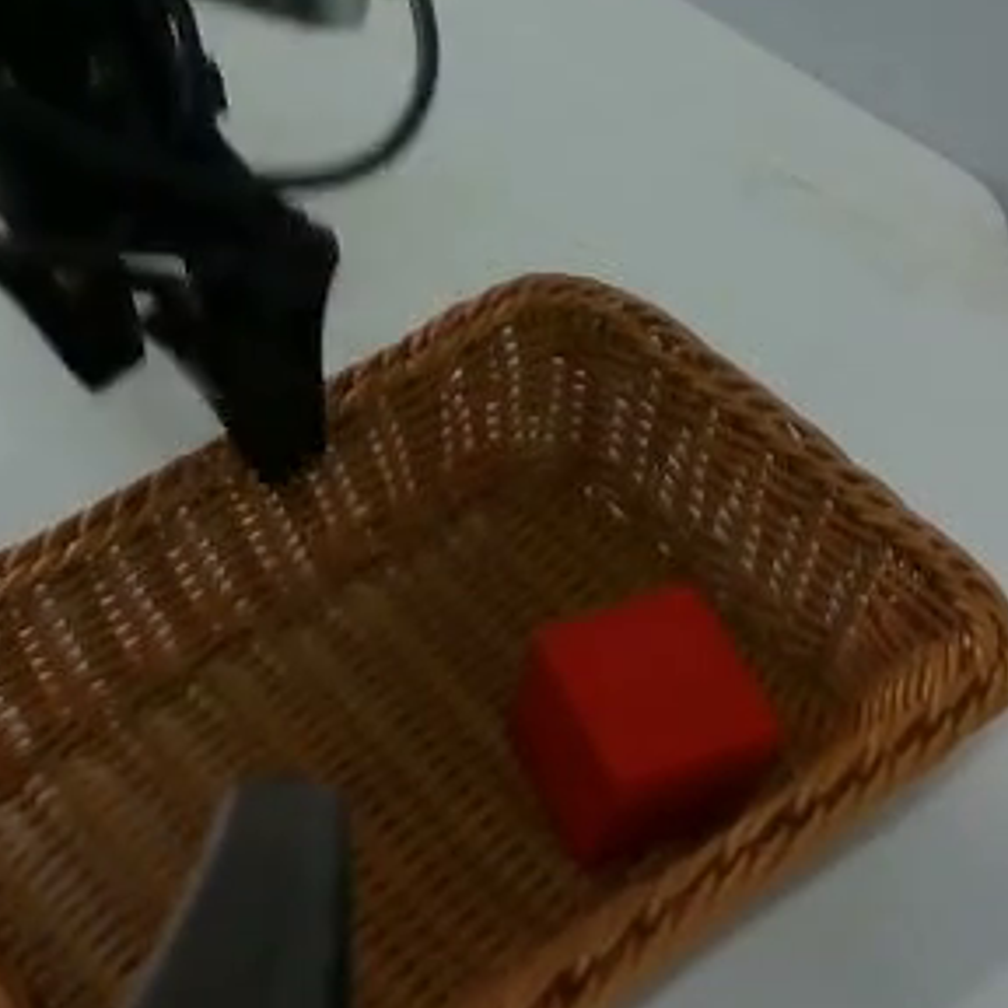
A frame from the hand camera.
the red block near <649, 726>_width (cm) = 6.6
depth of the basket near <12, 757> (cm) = 58.8
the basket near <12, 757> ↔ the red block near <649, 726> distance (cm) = 17.4
